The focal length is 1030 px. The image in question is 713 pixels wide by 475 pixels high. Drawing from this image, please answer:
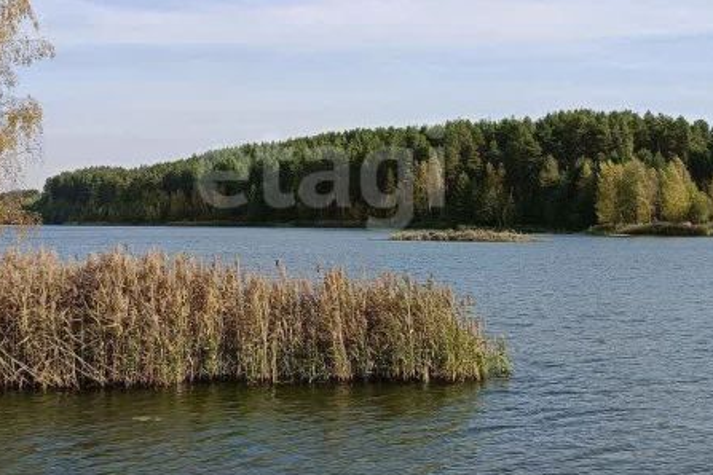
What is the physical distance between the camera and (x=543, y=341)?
1165 inches

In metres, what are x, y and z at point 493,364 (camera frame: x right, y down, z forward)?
(3.09, 2.85, 23.69)

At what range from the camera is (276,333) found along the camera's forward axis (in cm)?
2241

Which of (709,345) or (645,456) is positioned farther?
(709,345)

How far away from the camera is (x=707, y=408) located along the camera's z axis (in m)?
20.7

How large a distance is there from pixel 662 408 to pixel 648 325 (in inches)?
535

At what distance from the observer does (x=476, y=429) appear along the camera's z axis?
1857 cm

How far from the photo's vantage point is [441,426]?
742 inches

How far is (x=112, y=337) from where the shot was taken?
857 inches

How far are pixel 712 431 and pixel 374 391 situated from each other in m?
6.74

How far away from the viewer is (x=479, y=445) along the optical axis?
686 inches

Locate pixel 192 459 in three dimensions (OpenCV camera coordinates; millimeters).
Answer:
(-2558, 3443, 16205)

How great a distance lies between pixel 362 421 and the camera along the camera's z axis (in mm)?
19166

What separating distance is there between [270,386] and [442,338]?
3.88 metres

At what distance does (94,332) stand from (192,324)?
6.68 feet

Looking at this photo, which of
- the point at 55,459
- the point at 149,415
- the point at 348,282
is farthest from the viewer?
the point at 348,282

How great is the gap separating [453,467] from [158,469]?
446 centimetres

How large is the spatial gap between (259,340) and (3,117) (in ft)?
30.8

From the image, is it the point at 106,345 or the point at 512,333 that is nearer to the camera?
the point at 106,345

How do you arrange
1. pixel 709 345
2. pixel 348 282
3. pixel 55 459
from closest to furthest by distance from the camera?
pixel 55 459 → pixel 348 282 → pixel 709 345

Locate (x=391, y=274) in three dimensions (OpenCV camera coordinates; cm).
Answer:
(77, 82, 2317)

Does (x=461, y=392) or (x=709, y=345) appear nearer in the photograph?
(x=461, y=392)

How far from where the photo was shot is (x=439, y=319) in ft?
75.1
